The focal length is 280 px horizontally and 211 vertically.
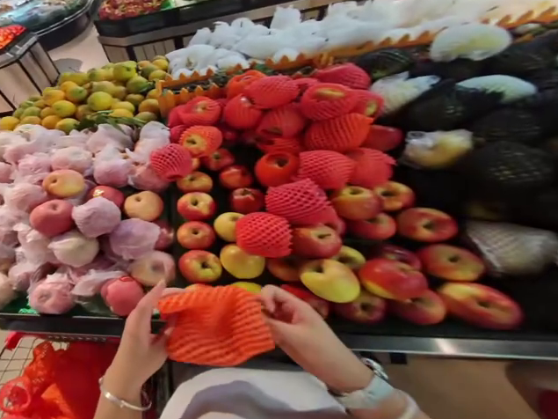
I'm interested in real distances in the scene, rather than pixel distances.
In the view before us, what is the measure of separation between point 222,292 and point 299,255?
18.4 centimetres

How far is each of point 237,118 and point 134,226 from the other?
1.197 feet

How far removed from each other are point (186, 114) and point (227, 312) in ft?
1.625

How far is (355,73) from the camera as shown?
2.070ft

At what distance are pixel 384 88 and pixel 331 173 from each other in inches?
10.12

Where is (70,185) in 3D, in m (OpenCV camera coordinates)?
(-0.391, -0.051, 0.451)

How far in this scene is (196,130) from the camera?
538 millimetres

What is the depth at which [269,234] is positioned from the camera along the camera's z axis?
45.0cm

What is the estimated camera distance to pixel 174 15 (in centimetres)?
182.4

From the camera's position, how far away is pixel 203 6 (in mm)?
1834

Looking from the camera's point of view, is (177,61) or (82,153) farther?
(177,61)

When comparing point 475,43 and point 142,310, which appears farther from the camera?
point 475,43

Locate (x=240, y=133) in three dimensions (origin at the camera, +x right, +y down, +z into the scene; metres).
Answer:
(-0.074, -0.229, 0.649)

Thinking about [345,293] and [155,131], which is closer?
[345,293]

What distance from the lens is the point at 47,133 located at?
0.563m

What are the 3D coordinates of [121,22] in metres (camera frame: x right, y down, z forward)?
(-1.079, -1.941, 1.675)

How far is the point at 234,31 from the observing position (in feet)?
2.939

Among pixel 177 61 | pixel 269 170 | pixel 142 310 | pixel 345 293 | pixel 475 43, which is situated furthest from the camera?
pixel 177 61

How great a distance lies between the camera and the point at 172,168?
501 millimetres

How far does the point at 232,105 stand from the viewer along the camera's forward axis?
0.583 meters

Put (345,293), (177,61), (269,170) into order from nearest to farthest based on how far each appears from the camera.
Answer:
(345,293), (269,170), (177,61)

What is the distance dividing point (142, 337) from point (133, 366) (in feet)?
0.146

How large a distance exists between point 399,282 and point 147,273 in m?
0.351
